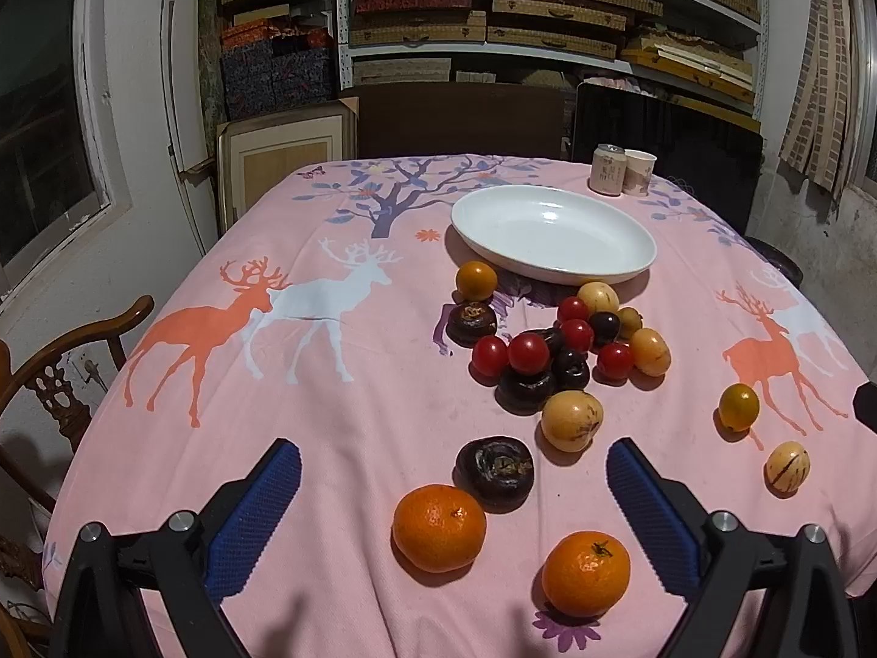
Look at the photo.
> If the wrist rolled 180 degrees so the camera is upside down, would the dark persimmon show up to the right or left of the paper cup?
Right
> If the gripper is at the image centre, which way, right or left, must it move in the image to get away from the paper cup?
Left
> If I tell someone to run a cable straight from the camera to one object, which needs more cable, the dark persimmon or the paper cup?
The paper cup
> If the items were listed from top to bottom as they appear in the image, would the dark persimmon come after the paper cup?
Yes
